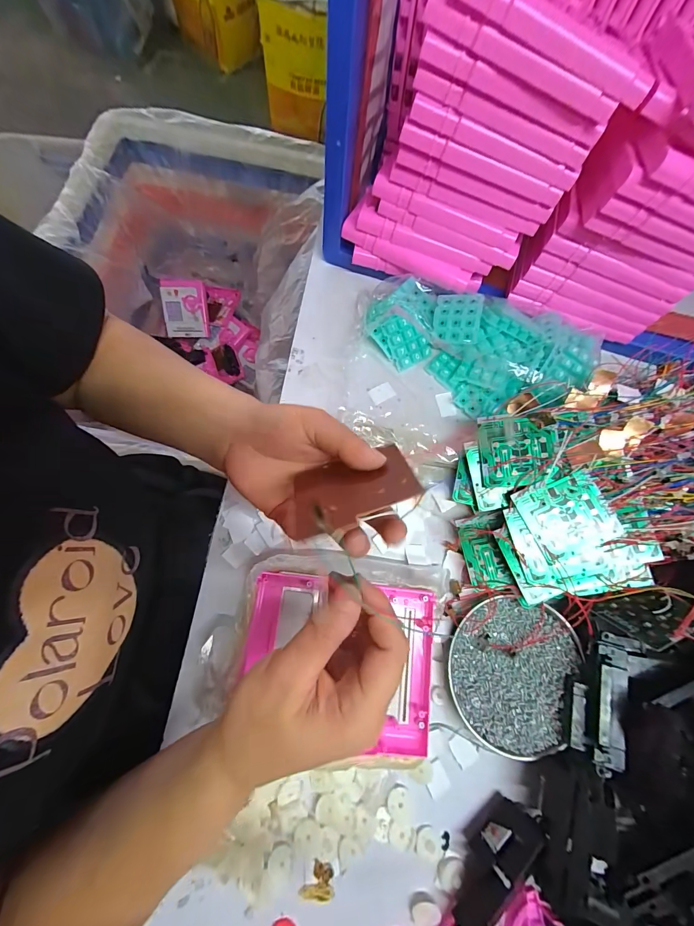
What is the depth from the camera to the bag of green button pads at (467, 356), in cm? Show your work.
Edges: (367, 306), (590, 380)
Actual size across the line of sight ≈ 27.0 cm
Size in pixels = sqrt((590 - 367)^2 + (380 - 306)^2) = 235 px
Focal length ≈ 350 px
Distance from the camera = focal length * actual size / size in pixels = 350 * 27.0 / 235 = 40.2 cm
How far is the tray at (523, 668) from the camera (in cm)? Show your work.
Edges: (512, 594), (513, 760)
Actual size across the line of sight ≈ 16.0 cm
Size in pixels = sqrt((513 - 512)^2 + (760 - 594)^2) = 166 px
Distance from the camera = focal length * actual size / size in pixels = 350 * 16.0 / 166 = 33.7 cm
